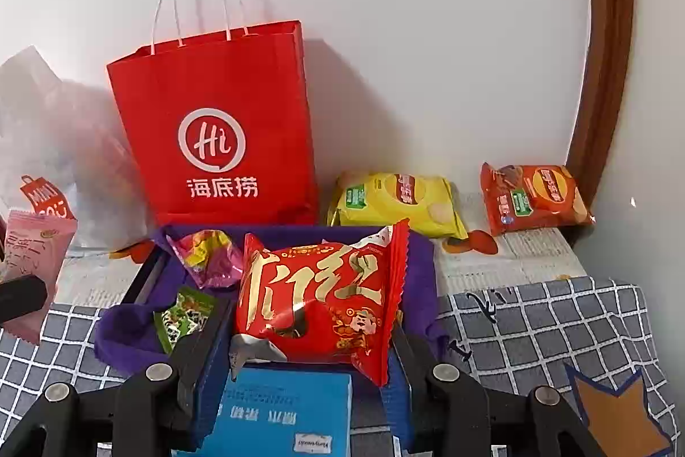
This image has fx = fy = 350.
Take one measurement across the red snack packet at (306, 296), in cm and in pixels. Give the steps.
Physical span ≈ 4.9 cm
Edges: (239, 292), (398, 303)
Span in the image = √((398 − 239)² + (303 − 292)²) = 159 px
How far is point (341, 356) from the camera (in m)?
0.093
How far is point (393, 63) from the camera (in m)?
0.435
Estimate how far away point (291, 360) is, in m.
0.097
